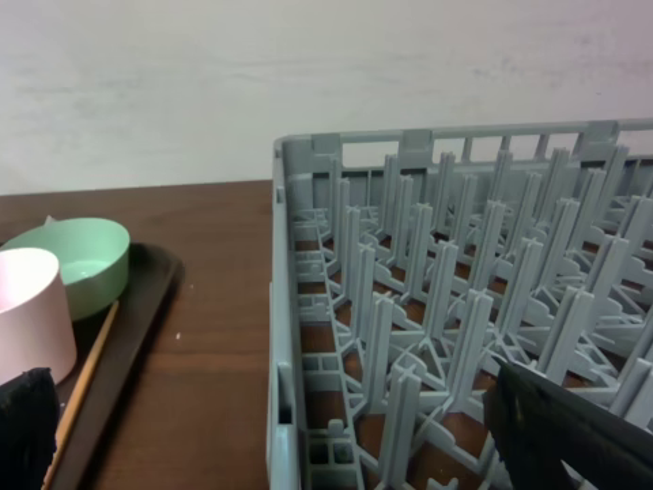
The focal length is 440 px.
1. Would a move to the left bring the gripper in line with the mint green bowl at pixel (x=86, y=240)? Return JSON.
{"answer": true}
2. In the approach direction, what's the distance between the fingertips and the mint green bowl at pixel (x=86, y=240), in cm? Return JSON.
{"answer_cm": 32.3}
